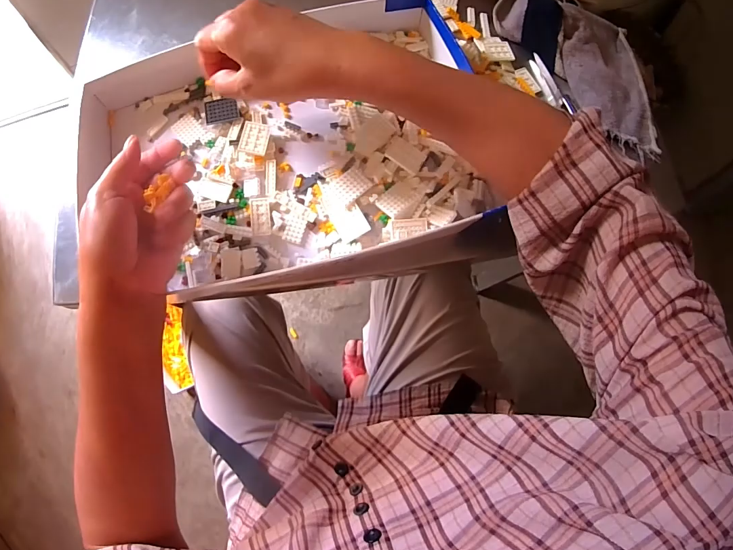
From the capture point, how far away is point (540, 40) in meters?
0.405

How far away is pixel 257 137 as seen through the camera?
0.346 meters

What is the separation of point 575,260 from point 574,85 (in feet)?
0.787

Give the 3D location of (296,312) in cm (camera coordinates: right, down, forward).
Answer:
(-17.0, 9.3, 101.6)

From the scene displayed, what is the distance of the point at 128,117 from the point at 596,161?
423 mm

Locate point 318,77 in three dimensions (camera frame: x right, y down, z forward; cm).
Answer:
(-2.7, -12.5, 24.3)

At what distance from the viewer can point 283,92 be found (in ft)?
0.848

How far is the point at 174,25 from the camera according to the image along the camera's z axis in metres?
0.387

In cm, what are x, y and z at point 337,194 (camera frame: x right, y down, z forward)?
(-2.4, -6.8, 34.7)

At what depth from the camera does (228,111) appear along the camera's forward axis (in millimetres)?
347

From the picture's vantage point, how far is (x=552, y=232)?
0.284 m

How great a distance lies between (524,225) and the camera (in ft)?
0.948

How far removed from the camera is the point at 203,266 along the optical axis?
1.089ft

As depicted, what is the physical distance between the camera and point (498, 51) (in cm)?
39.4

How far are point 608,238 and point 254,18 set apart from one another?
0.285 m
